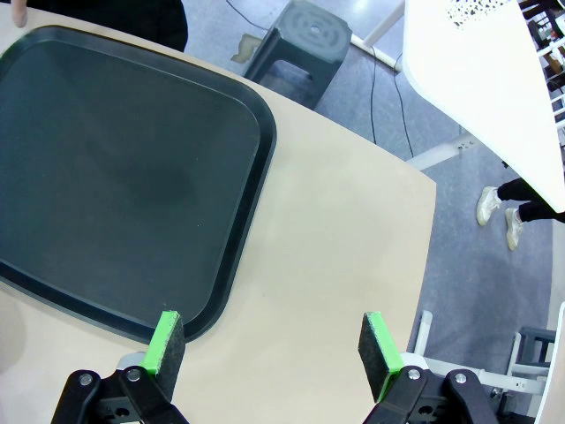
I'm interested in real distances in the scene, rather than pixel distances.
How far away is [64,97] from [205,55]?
3.679 ft

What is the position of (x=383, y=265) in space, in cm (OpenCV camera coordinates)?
(11.4, 5.3, 35.1)

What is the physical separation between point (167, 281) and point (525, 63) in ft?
3.351

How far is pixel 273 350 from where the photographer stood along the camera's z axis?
0.957 feet

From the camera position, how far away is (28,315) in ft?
0.710

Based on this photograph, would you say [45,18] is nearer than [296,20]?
Yes

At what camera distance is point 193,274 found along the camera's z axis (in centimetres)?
27.6

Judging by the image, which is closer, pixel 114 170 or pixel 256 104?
pixel 114 170

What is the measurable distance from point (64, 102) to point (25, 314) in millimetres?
213

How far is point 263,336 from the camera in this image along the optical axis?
291 mm

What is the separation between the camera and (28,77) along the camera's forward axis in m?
0.241

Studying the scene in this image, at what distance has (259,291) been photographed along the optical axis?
0.979 ft

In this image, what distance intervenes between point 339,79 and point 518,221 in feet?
4.686

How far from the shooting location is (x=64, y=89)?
10.12 inches

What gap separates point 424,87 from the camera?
43.4cm

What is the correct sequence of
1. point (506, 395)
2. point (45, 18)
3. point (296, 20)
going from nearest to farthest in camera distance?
1. point (45, 18)
2. point (296, 20)
3. point (506, 395)

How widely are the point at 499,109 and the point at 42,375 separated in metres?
0.821

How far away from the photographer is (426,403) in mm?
88

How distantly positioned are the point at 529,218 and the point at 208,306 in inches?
82.10

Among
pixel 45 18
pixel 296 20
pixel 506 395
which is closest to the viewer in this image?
pixel 45 18

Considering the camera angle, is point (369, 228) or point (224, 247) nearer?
point (224, 247)

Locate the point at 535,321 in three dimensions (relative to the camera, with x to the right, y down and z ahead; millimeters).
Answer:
(1822, 743, 1701)

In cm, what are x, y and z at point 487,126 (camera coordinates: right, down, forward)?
(37.5, -17.0, 48.6)
